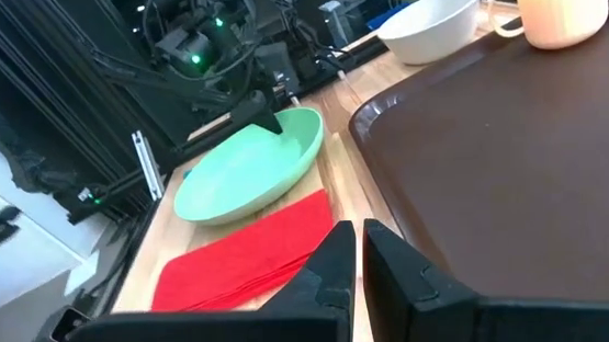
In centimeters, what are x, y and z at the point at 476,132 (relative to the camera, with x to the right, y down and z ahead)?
(18.4, -4.2, 37.2)

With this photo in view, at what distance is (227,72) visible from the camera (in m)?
0.51

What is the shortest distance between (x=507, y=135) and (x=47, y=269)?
3579mm

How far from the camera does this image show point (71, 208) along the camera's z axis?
83.2cm

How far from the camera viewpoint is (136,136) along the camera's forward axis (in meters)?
0.75

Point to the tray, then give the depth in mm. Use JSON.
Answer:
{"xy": [534, 151], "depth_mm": 311}

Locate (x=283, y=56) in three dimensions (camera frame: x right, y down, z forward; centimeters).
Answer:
(-3.1, -17.6, 55.1)

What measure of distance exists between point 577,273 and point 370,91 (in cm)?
43.4

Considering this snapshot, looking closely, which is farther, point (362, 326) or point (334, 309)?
point (362, 326)

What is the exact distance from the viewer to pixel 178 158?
2.618ft

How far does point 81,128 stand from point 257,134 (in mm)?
2536

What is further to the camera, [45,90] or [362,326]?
[45,90]

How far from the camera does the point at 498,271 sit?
24.4 centimetres

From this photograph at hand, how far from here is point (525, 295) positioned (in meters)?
0.22

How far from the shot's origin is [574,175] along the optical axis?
27.1 cm

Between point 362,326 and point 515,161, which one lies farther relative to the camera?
point 515,161

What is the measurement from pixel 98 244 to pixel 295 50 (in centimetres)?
314.7

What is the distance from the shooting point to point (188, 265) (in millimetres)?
440
